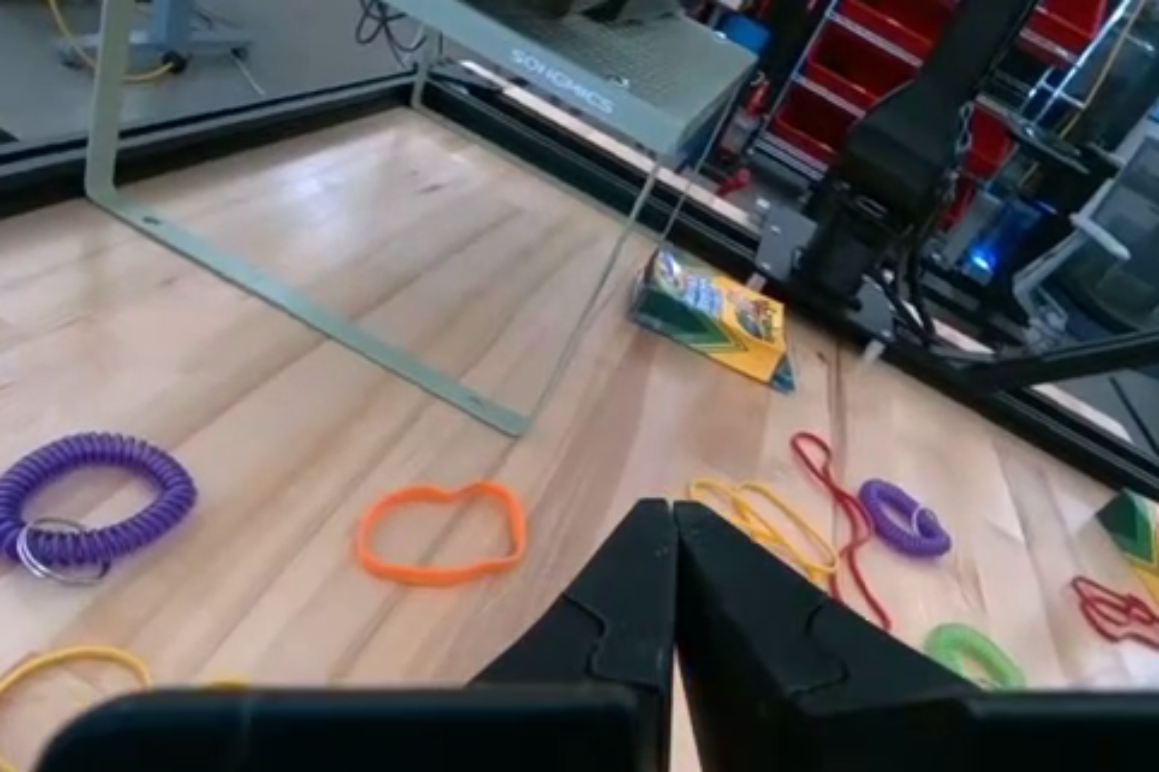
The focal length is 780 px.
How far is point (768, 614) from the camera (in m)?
0.07
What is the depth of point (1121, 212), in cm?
310.4
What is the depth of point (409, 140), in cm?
56.1
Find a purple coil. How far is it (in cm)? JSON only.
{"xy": [924, 542], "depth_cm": 42.0}
